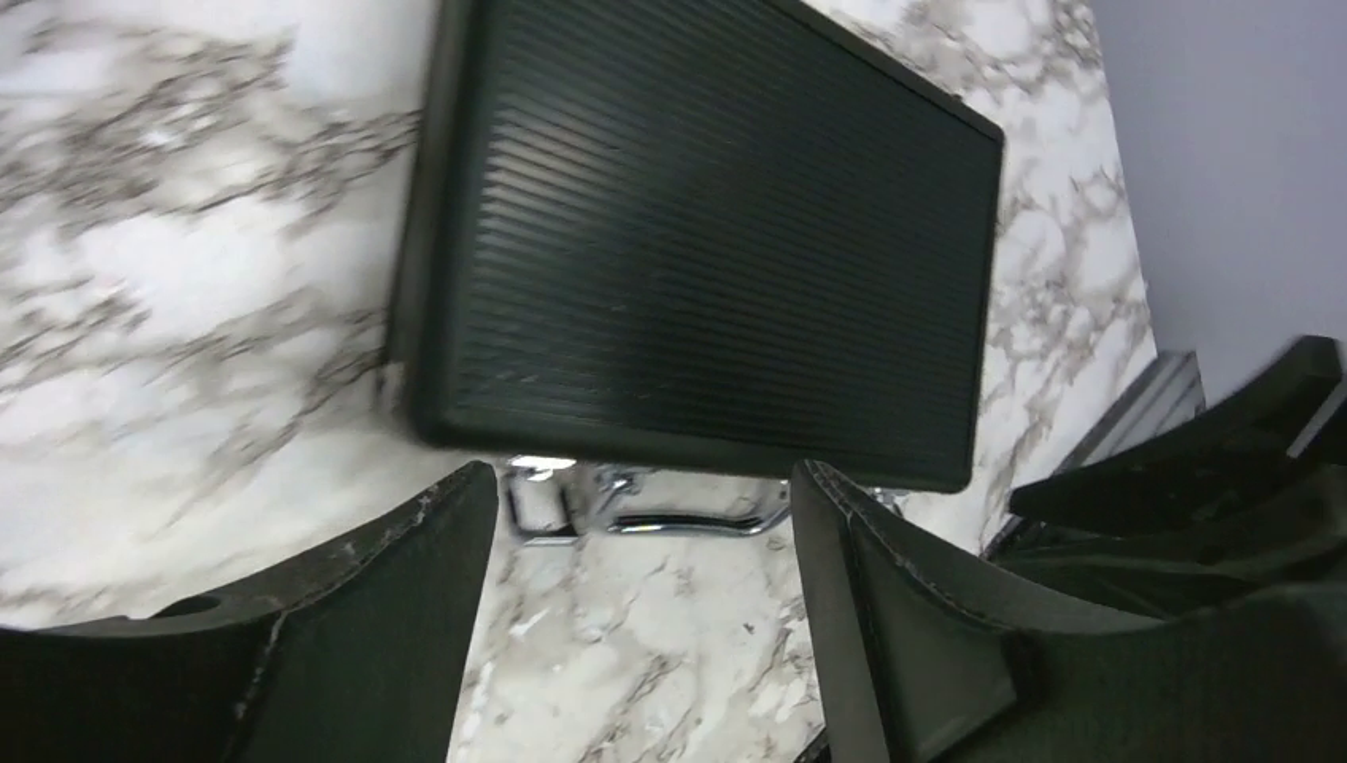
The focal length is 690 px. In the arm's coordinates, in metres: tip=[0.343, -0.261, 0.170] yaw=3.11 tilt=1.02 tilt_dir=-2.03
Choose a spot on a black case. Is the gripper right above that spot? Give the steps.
Black case: pixel (694, 274)
Spot straight below the gripper: (501, 451)
Offset right in the picture ≈ 0.075 m
Offset up in the picture ≈ 0.064 m
Picture right, in the arm's axes = (cos(yaw), sin(yaw)) = (cos(3.11), sin(3.11)) = (-1.000, 0.032)
Picture up, in the arm's axes = (-sin(yaw), cos(yaw)) = (-0.032, -1.000)
Move = offset right * picture right + offset up * picture up = 0.075 * (-1.000, 0.032) + 0.064 * (-0.032, -1.000) = (-0.077, -0.062) m
Target = tip + move = (0.343, -0.261) + (-0.077, -0.062) = (0.266, -0.323) m
Length of the move = sqrt((-0.077)^2 + (-0.062)^2) = 0.099 m
Lined up (within 0.02 m)? 0.099 >= 0.02, so no
